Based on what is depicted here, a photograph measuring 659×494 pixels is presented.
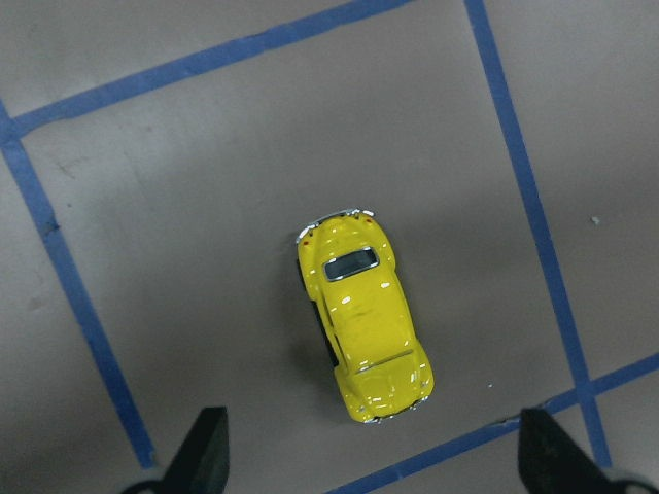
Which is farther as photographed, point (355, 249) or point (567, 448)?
point (355, 249)

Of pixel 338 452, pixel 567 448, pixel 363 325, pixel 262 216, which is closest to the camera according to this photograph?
pixel 567 448

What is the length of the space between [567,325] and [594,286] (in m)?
0.03

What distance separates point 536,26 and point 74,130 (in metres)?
0.24

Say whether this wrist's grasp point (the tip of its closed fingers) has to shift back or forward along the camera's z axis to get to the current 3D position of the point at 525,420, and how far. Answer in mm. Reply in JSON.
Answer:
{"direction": "back", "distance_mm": 21}

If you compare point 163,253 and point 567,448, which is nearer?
point 567,448

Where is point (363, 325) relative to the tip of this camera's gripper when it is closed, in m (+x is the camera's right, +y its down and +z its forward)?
(0.002, -0.022, 0.058)

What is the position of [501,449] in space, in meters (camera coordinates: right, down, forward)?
(0.096, 0.116, 0.272)

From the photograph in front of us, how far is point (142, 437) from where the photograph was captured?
0.798 ft

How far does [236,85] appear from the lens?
230 mm

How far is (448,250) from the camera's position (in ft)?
0.83

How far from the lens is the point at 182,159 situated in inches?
9.09

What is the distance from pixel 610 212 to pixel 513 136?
7.2 cm

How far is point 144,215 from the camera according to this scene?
9.12 inches

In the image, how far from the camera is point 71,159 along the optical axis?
0.22 m

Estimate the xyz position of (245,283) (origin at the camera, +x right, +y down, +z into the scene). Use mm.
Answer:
(-45, 19, 242)

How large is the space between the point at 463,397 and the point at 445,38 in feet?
0.63

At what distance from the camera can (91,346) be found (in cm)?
23.5

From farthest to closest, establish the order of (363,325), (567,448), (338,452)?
(338,452), (363,325), (567,448)

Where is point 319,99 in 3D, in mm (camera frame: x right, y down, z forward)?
(-7, -73, 236)

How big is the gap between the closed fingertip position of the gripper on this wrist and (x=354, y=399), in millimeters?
70

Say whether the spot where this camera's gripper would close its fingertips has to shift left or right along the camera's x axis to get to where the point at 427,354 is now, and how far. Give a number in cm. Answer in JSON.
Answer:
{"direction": "right", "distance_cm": 3.9}

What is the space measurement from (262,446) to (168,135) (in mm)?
167

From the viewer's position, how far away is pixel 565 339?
26.9 cm

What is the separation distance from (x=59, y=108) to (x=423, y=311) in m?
0.20

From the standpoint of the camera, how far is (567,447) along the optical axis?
4.72 inches
